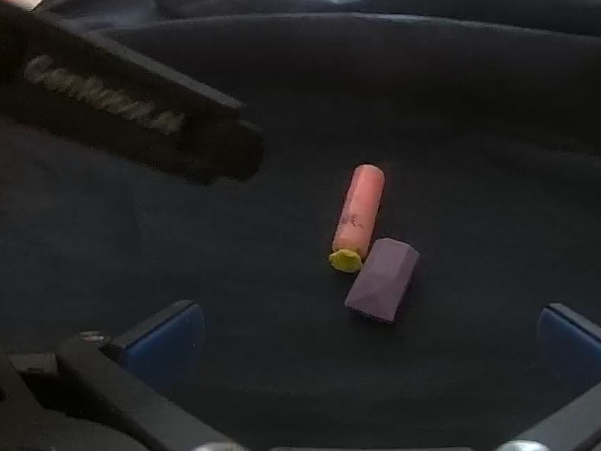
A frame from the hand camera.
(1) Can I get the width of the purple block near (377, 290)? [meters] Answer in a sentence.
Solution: The width of the purple block near (377, 290) is 0.022 meters.
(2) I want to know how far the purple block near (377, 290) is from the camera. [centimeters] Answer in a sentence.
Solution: The camera is separated from the purple block near (377, 290) by 22.1 centimeters.
